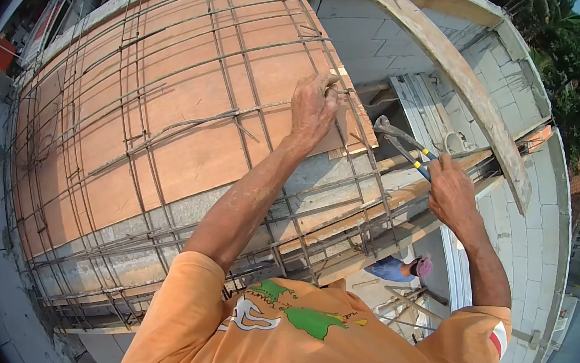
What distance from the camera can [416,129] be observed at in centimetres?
167.7

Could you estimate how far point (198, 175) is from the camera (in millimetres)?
396

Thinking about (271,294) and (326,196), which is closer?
(271,294)

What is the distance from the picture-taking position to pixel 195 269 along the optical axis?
0.767 feet

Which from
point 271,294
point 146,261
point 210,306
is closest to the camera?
point 210,306

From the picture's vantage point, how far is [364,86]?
1.89m

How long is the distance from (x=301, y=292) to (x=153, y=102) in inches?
19.13

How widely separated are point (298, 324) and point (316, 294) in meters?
0.16

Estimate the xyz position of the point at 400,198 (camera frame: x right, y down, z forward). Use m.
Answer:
(0.243, 0.038, 0.455)

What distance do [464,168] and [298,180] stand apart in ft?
1.55

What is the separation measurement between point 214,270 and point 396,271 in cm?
215.6

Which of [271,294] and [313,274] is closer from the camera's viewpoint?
[271,294]

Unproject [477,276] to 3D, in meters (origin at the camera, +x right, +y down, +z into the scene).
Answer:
(0.289, 0.149, 0.236)

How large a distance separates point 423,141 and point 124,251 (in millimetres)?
2051

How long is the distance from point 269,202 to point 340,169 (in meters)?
0.18

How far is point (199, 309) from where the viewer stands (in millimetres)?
195

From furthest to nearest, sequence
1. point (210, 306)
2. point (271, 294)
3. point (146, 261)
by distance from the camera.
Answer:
point (146, 261)
point (271, 294)
point (210, 306)

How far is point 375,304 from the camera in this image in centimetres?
341.2

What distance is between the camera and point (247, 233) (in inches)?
12.07

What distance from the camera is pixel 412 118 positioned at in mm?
1691

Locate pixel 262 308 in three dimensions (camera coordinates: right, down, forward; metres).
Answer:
(-0.040, 0.175, 0.275)

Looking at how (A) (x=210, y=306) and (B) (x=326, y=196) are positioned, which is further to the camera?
(B) (x=326, y=196)

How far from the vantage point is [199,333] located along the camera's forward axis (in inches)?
6.81
